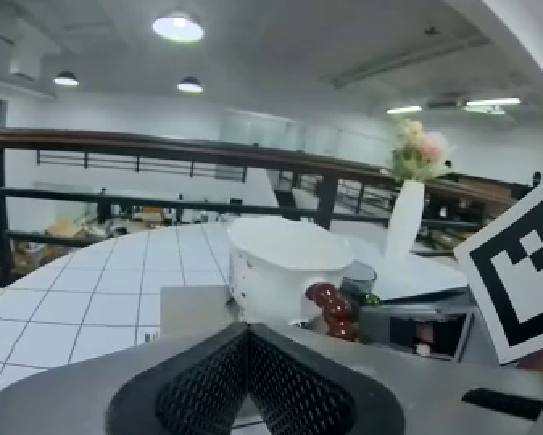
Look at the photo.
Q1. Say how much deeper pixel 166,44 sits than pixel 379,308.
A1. 333.4 cm

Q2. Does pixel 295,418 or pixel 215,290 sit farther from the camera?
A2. pixel 215,290

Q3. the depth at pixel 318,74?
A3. 467.5 cm

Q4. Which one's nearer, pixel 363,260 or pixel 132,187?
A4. pixel 363,260

